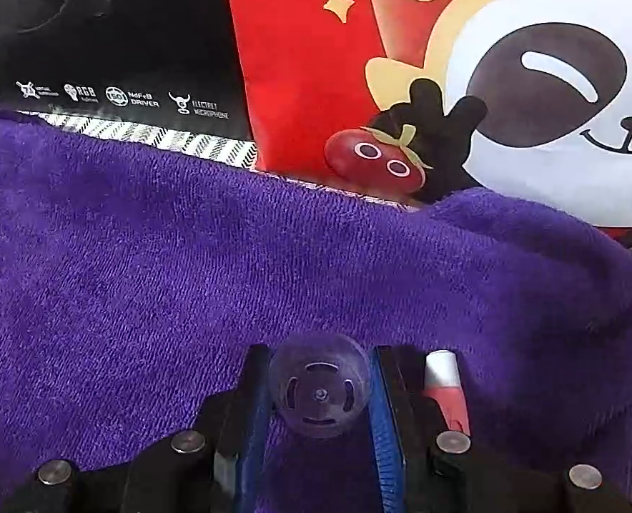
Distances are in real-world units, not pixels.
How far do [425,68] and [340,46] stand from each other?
0.023 meters

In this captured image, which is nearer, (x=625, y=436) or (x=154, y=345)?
(x=625, y=436)

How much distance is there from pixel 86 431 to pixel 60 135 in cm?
10.2

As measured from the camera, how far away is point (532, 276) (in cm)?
10.5

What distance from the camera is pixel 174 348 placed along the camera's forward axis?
0.129 metres

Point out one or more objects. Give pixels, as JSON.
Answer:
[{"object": "clear round cap", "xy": [320, 387]}]

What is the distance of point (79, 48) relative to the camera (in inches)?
5.85

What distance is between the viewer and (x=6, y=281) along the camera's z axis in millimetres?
141

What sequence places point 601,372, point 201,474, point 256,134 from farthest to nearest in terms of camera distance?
point 256,134
point 601,372
point 201,474

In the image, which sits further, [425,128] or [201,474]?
[425,128]

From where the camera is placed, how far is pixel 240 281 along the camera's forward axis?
134mm

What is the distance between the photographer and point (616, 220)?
0.117 meters

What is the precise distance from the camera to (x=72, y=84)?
0.549 feet

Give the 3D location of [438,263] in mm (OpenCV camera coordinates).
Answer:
(32, 2, 112)

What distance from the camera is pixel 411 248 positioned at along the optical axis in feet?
0.370

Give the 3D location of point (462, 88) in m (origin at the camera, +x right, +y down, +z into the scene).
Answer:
(0.037, -0.042, 0.101)

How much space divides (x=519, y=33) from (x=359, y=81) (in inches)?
1.76

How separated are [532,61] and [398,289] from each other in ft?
0.228
